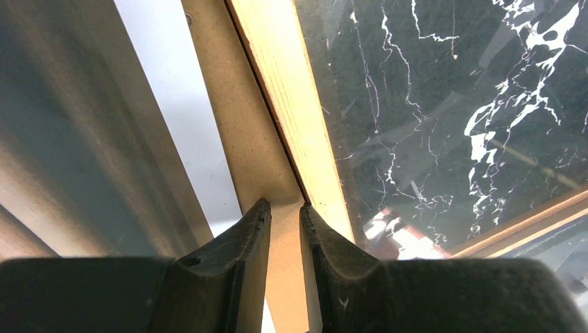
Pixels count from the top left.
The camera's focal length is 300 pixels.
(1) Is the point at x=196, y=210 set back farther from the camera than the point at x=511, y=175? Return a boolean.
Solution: False
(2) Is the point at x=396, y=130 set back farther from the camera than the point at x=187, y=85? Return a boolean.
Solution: True
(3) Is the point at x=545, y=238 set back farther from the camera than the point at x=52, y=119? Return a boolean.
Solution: True
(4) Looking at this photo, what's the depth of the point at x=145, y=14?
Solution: 3.3 in.
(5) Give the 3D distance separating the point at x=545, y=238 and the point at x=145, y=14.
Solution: 18.5 in.
